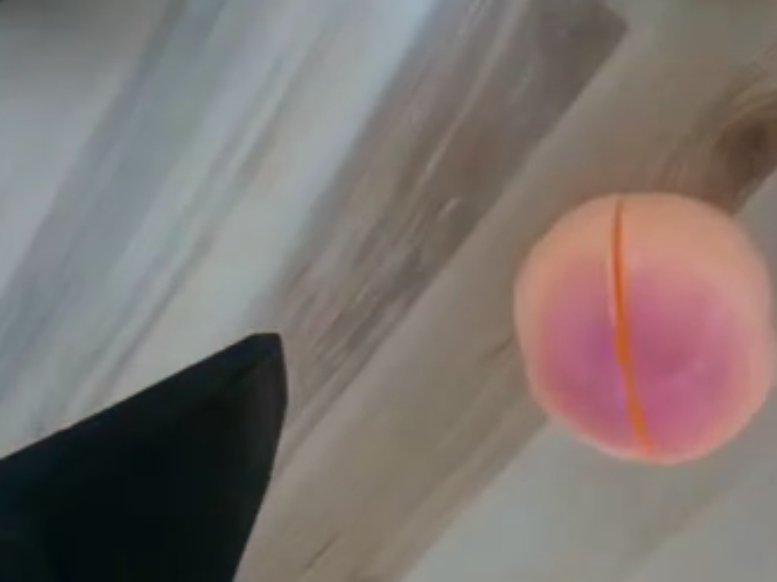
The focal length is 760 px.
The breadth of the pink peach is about 47 millimetres.
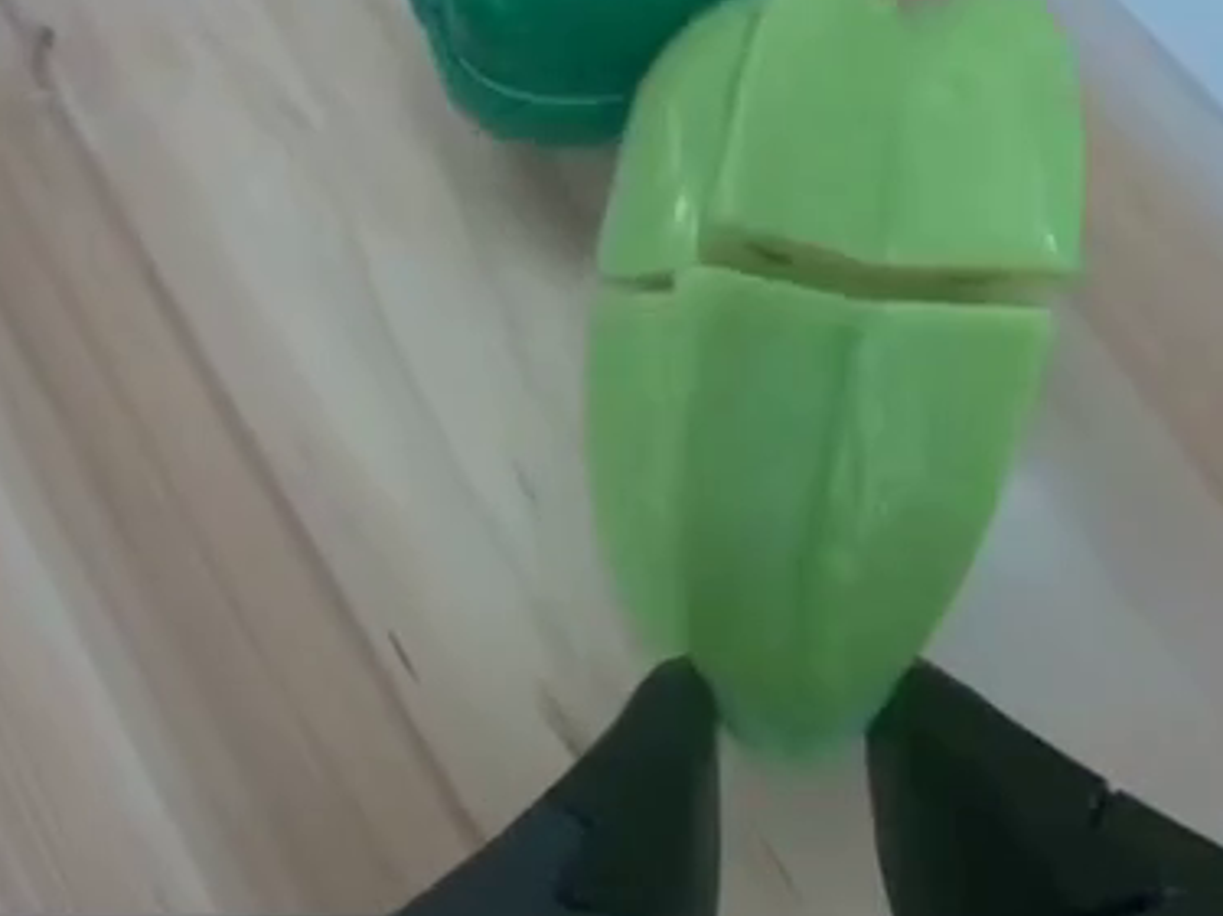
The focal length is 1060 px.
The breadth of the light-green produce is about 41 millimetres.
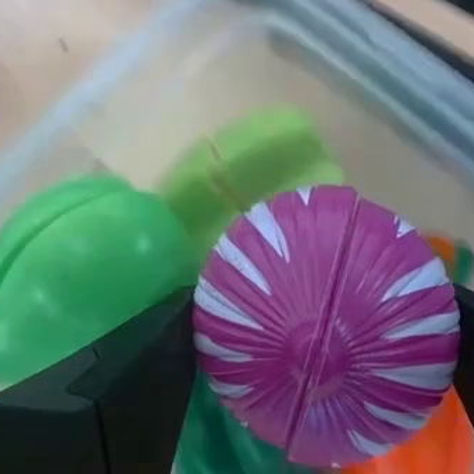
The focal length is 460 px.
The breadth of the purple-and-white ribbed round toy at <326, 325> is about 53 millimetres.
